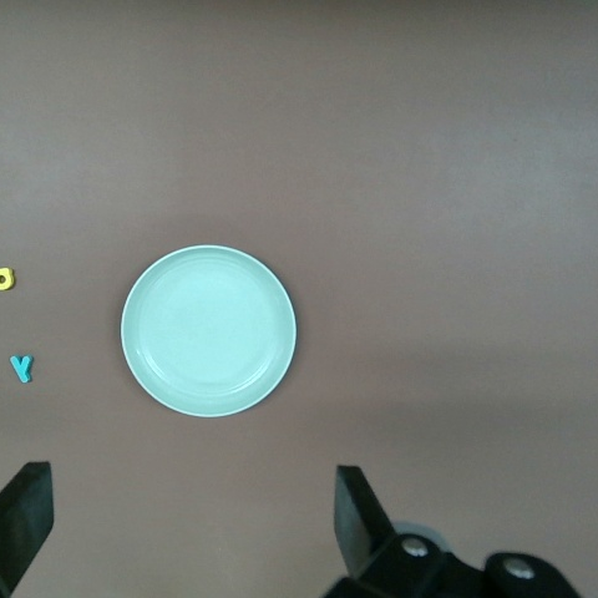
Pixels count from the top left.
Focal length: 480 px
Q: Do you know how far the fingertips are from the green plate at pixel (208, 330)?
A: roughly 16.0 in
